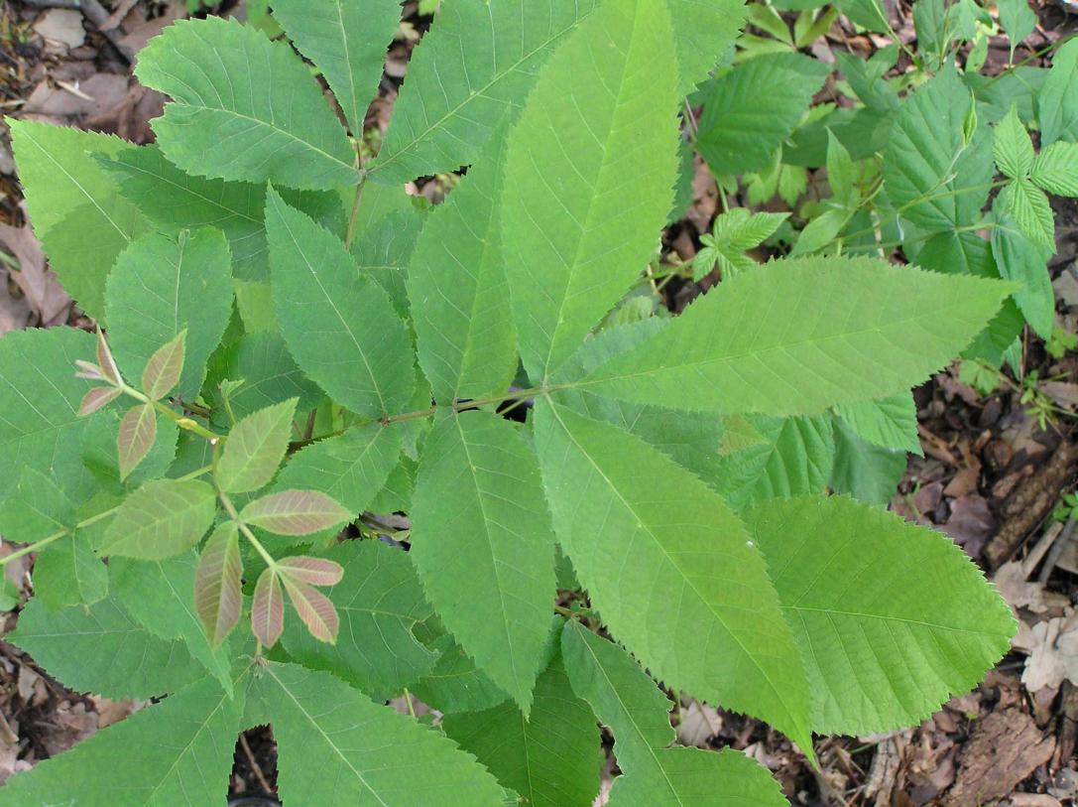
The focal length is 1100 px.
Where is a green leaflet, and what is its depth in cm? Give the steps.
Location: (804, 338)
Opposite edges: (584, 381), (1002, 297)
Size in pixels = sqrt((1002 - 584)**2 + (381 - 297)**2) = 426 px
Real size ~ 13.0 cm
Distance = focal length * real size / size in pixels = 1100 * 13.0 / 426 = 33.6 cm
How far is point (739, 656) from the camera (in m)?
0.342
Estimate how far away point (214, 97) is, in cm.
45.0
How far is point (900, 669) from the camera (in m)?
0.436
